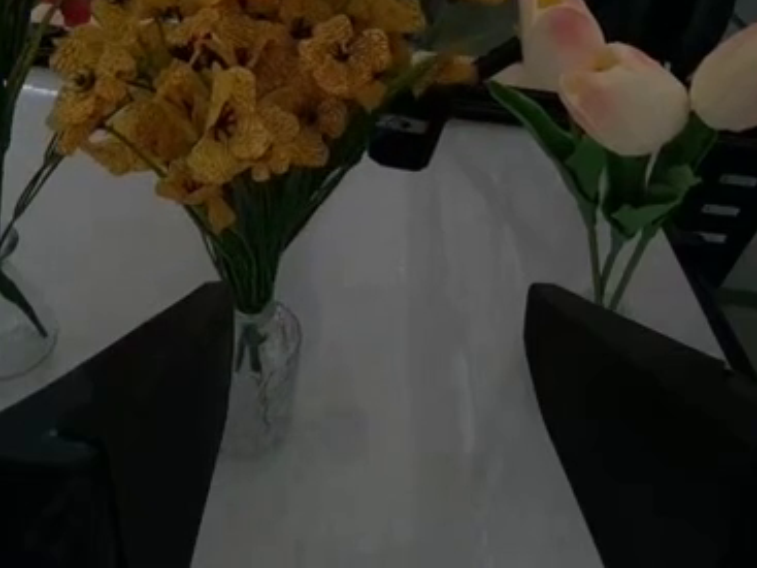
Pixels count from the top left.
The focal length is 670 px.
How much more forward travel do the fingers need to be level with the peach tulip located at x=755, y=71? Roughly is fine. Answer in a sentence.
Moving straight along its axis, the tool tip reaches the level of the peach tulip located at x=755, y=71 after 127 mm.
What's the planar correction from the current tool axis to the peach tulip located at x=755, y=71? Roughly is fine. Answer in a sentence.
The in-plane displacement from the gripper axis to the peach tulip located at x=755, y=71 amounts to 133 mm right and 21 mm up.
